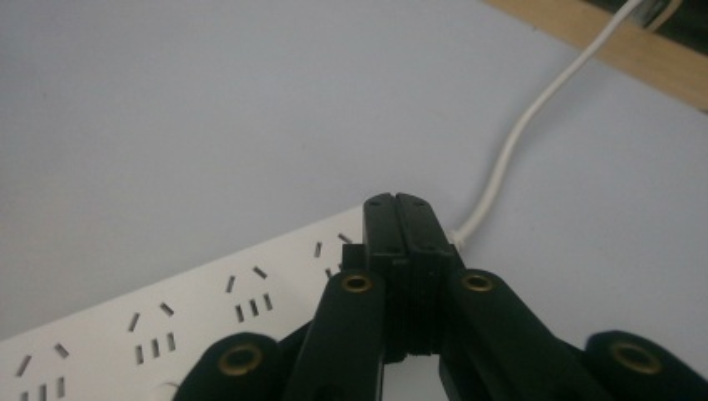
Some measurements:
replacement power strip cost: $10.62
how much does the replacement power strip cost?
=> $10.62
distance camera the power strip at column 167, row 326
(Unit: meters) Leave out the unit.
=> 0.158
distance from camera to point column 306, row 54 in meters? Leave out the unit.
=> 0.287
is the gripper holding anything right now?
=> doesn't look like it, the jaws are closed
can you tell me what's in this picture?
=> a black gripper with closed jaws is over one end of a white power strip on a pale grey surface, with a white cord running off toward the top right.
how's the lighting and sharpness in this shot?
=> dim and a bit soft
